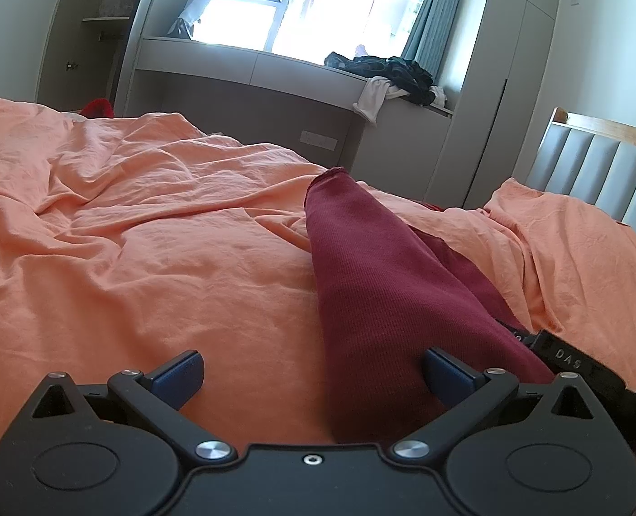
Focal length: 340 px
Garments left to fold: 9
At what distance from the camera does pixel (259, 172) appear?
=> about 0.575 meters
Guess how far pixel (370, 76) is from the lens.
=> about 1.700 meters
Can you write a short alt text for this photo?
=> A dark gripper reaches over a rumpled bed with a dark red piece of fabric lying on it, in a room with a bright window.
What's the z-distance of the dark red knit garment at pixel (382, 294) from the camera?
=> about 0.163 meters
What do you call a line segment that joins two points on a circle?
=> A line segment that joins two points on a circle is called a chord.
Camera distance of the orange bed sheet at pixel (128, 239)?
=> about 0.251 meters
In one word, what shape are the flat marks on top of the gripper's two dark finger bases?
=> Round
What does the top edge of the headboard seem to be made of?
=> The top edge of the headboard seems to be made of wood.
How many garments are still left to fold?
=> 9 garments
